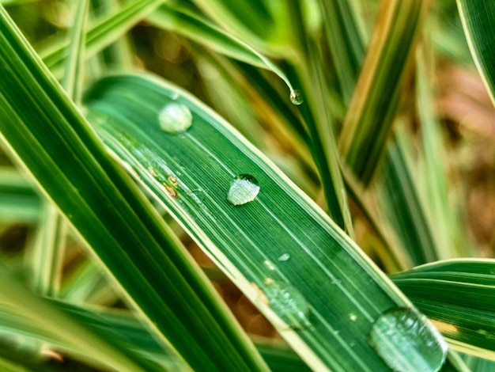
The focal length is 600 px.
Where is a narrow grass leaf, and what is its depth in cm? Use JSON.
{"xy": [211, 37], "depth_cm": 10.1}
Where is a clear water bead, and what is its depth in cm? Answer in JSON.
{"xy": [289, 305], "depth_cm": 7.0}
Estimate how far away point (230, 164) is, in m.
0.08
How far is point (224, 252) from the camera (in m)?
0.07
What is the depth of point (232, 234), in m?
0.07
